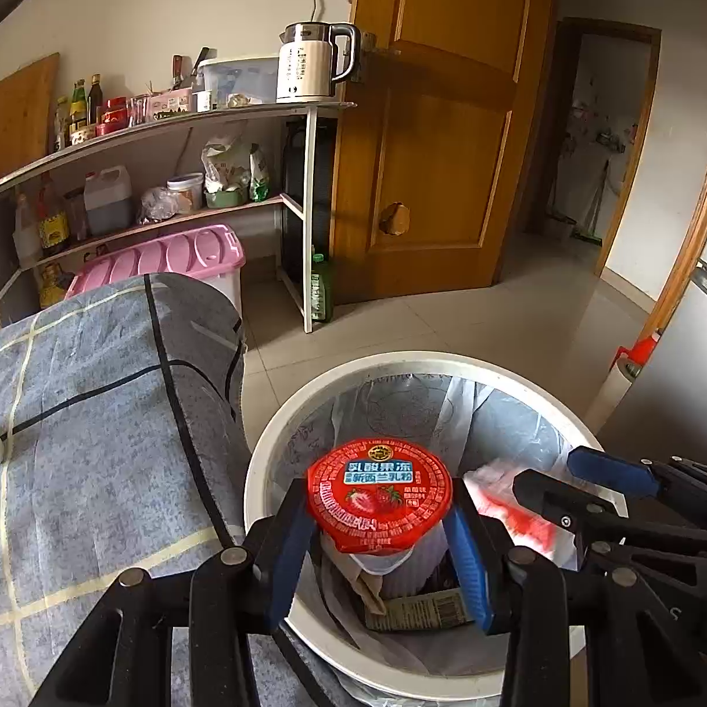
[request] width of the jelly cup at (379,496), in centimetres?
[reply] 4.6 centimetres
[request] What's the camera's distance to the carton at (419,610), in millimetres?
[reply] 233 millimetres
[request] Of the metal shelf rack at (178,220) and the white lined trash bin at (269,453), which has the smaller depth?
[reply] the white lined trash bin
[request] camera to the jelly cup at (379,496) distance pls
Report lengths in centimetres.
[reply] 10.8 centimetres
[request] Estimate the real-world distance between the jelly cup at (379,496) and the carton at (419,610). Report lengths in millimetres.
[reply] 184 millimetres
